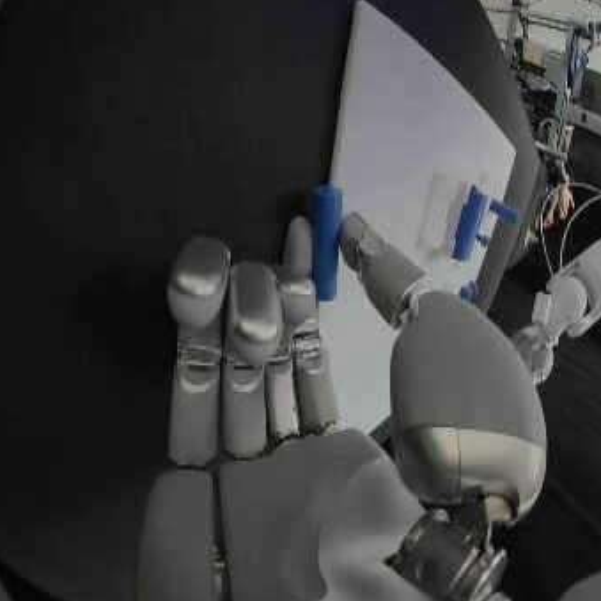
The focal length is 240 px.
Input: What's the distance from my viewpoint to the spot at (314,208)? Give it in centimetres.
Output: 11.7 cm
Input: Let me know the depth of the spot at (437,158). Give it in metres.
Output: 0.154 m
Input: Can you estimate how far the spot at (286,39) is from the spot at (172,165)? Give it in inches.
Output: 2.6 in
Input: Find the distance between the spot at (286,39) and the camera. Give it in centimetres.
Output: 8.1 cm
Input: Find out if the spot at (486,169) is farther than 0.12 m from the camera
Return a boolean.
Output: True
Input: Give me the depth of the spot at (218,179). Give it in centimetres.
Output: 9.8 cm
